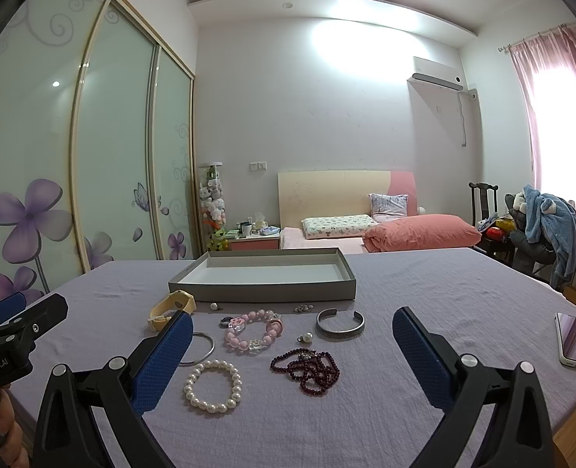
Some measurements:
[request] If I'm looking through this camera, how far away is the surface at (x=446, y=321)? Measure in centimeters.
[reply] That's 26.7 cm.
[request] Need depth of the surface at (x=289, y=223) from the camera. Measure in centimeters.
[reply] 237.2 cm from the camera.
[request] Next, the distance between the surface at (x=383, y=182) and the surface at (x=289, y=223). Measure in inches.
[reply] Straight line: 41.7 in.
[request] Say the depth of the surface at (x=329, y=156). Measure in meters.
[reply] About 2.321 m.
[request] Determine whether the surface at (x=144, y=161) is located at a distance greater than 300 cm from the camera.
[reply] No
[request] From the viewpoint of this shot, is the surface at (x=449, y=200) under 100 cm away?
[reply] No
